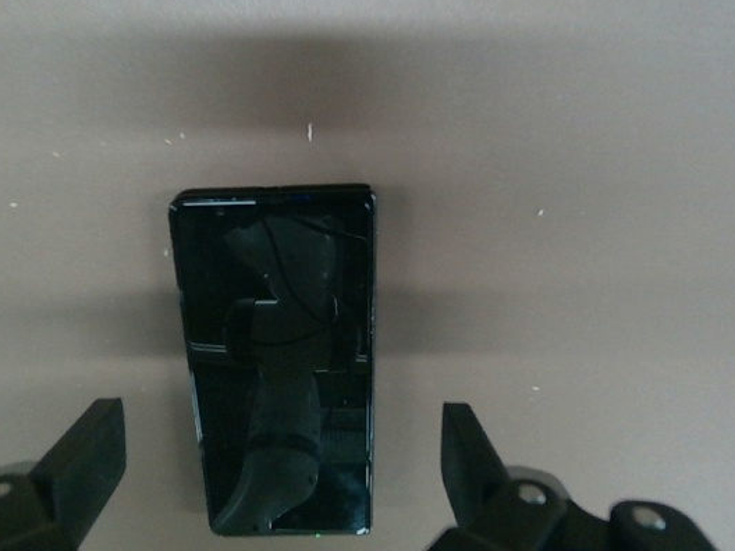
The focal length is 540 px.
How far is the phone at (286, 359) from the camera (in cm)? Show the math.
Actual size ≈ 7.0 cm
Edge pixels: (188, 361), (374, 358)
Size in pixels = √((374 − 188)² + (361 − 358)²) = 186 px
Depth = focal length × actual size ÷ size in pixels = 540 × 7.0 ÷ 186 = 20.3 cm
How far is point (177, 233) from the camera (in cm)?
18.6
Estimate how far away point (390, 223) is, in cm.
19.9
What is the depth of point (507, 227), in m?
0.201
